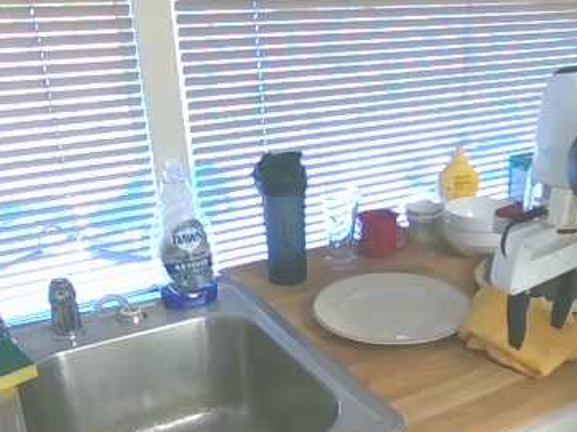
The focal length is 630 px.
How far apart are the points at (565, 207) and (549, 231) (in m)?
0.034
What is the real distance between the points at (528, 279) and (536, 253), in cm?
3.2
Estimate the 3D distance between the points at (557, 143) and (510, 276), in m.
0.158
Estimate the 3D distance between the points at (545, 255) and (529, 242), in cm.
4.5
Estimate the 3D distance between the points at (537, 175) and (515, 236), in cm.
7.8
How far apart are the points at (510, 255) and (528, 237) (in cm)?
2.8
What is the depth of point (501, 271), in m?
0.759
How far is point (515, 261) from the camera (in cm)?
74.1
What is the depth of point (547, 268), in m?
0.784
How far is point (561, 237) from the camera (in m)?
0.782
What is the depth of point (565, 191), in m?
0.729
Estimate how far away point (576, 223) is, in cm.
74.6
